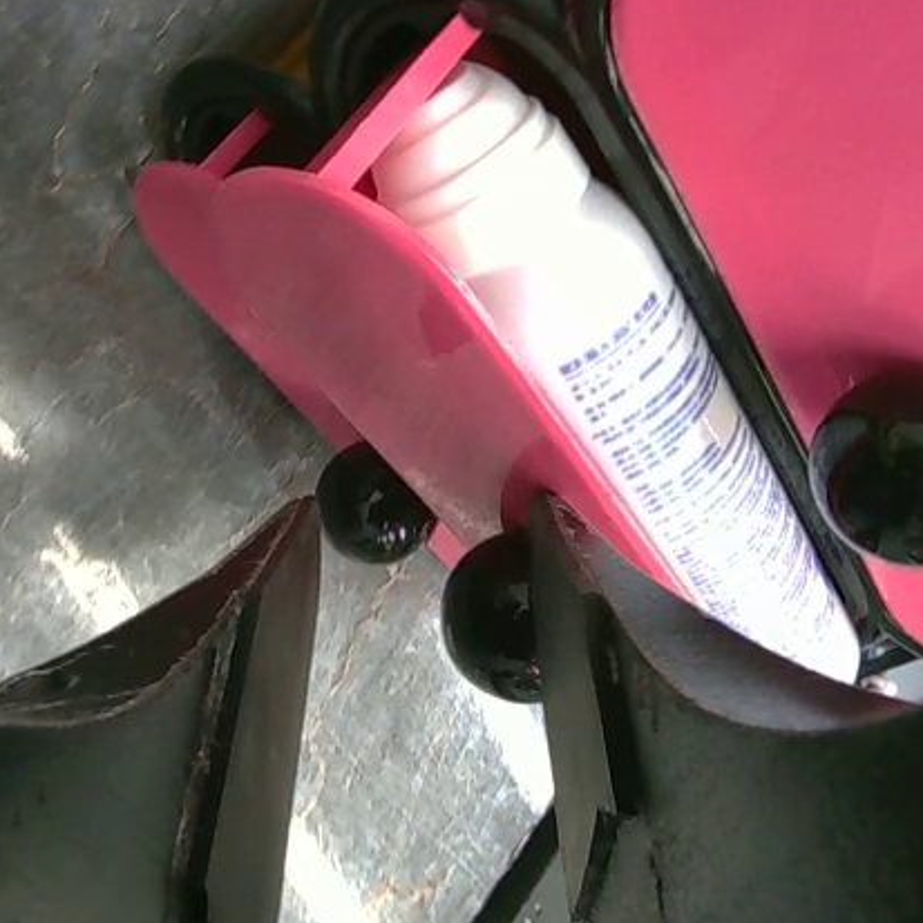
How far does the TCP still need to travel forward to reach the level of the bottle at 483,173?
2.7 centimeters.

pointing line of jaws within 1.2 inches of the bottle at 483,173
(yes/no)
No.

